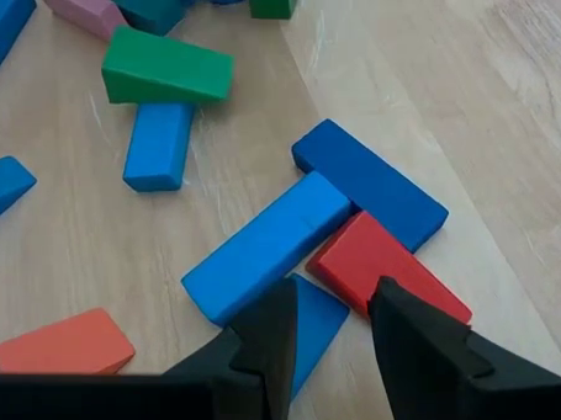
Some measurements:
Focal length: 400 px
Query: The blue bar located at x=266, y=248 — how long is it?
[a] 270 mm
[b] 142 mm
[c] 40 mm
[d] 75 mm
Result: [d]
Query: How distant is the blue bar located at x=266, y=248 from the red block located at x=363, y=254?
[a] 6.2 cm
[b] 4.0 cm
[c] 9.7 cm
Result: [b]
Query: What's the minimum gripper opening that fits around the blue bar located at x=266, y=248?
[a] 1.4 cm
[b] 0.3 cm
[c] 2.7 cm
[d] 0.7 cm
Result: [c]
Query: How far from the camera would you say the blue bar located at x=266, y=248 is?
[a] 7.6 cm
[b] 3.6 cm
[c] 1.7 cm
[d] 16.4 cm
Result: [d]
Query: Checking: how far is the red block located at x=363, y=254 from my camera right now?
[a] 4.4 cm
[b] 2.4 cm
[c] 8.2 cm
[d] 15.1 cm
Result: [d]
